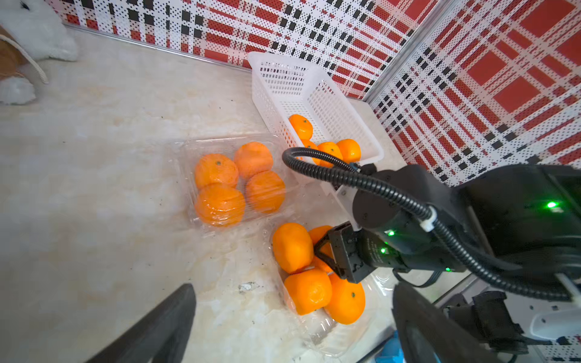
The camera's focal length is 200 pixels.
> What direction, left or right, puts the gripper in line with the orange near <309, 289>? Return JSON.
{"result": "right"}
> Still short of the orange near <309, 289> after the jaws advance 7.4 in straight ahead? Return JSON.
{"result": false}
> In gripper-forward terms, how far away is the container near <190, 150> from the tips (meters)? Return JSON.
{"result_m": 0.315}
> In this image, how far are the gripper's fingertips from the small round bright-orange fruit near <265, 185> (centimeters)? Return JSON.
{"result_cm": 27.6}
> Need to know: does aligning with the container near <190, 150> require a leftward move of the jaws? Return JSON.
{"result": true}
